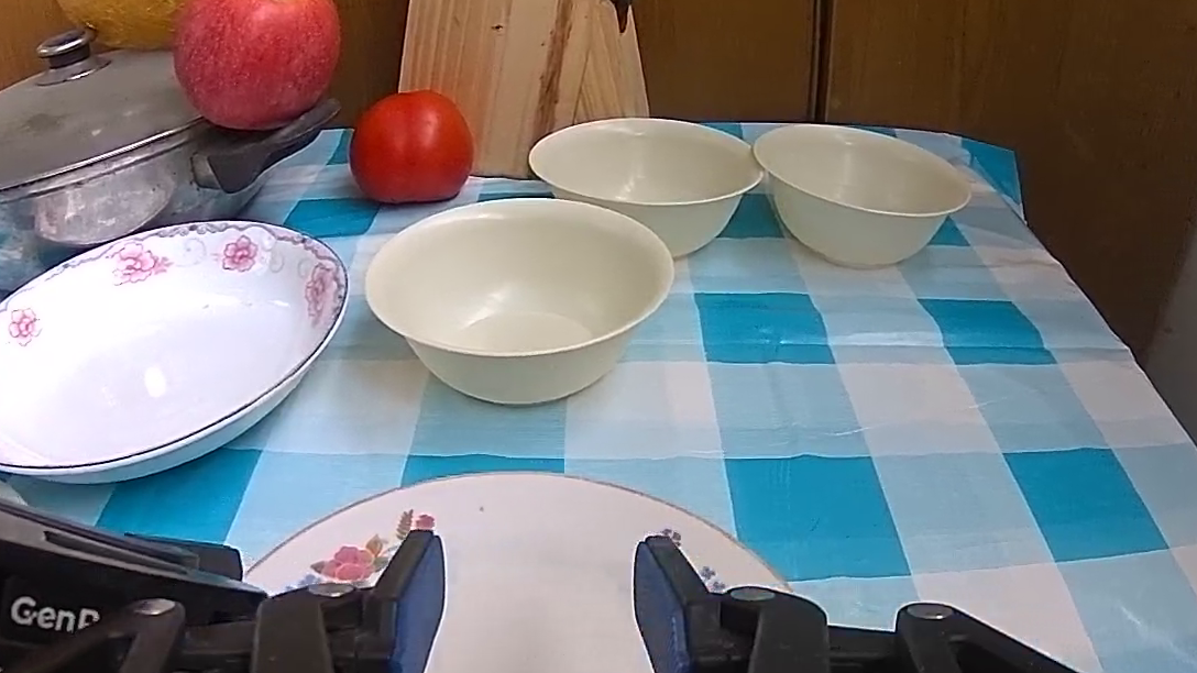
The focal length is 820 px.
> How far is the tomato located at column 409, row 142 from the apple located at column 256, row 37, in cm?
around 12.0 centimeters
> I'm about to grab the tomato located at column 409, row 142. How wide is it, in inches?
around 2.7 inches
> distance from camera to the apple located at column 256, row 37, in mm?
around 339 millimeters
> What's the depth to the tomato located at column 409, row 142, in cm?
around 44.1 centimeters
